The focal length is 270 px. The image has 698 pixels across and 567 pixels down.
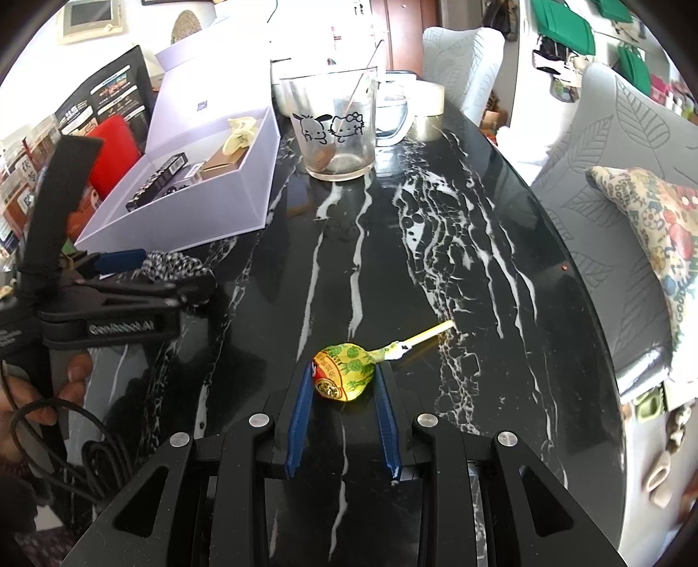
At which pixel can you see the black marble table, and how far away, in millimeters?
(436, 244), 183 millimeters

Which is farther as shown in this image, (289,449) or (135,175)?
(135,175)

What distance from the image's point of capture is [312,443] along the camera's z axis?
4.66 inches

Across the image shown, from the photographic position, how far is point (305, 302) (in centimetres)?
16.7

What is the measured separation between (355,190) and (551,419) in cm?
23.2

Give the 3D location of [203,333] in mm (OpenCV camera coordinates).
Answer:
(-94, 24, 163)

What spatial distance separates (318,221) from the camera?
21.2cm

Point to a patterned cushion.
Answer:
(654,236)

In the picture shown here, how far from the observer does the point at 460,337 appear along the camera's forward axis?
141 mm

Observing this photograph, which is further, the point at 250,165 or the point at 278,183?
the point at 278,183

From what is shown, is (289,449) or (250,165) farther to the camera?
(250,165)

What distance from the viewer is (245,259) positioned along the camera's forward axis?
0.20m

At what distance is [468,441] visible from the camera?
6.7cm

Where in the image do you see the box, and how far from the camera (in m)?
(196,192), 0.176 m

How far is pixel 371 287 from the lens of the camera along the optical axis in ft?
0.55

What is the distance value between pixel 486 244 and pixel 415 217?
60 mm

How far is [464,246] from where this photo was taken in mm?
180

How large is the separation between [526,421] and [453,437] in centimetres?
8.2

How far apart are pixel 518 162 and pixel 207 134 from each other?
1.82 m

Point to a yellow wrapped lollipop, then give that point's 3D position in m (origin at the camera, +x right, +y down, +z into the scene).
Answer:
(345,371), at (0.001, 0.031, 0.110)

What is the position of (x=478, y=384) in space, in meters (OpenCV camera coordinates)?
(0.071, 0.046, 0.124)
